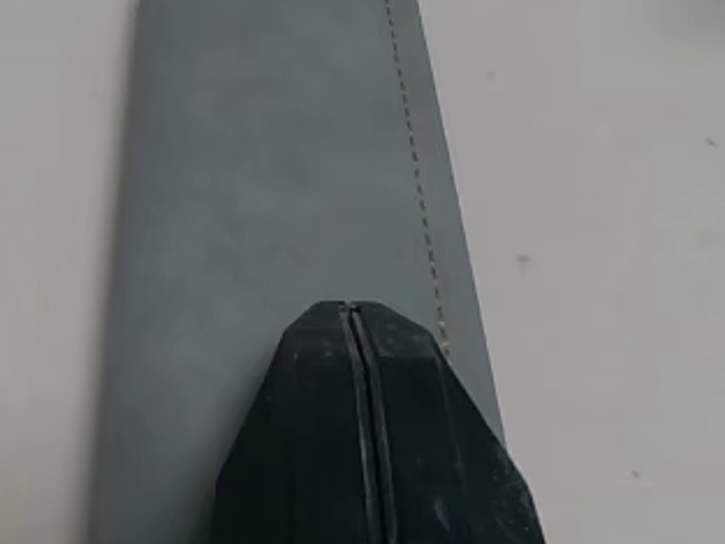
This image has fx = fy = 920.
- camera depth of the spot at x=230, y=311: 12.7 cm.
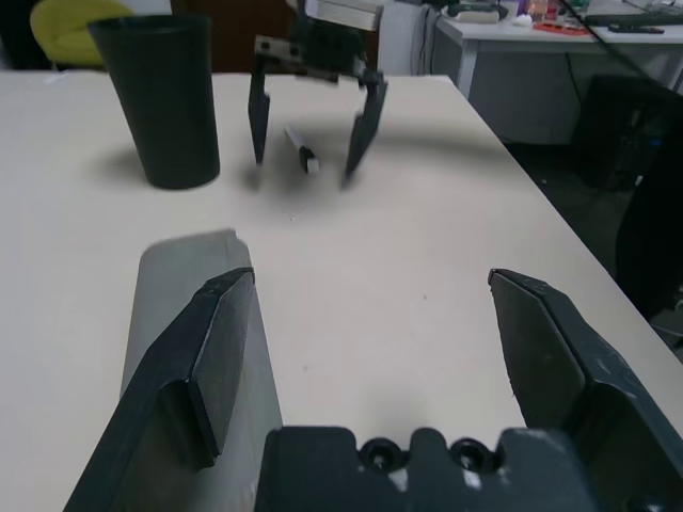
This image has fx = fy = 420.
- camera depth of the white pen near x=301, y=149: 38.1 cm.
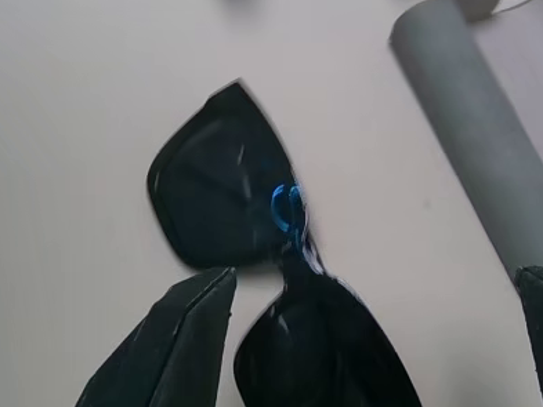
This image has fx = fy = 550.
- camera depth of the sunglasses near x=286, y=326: 18.5 cm.
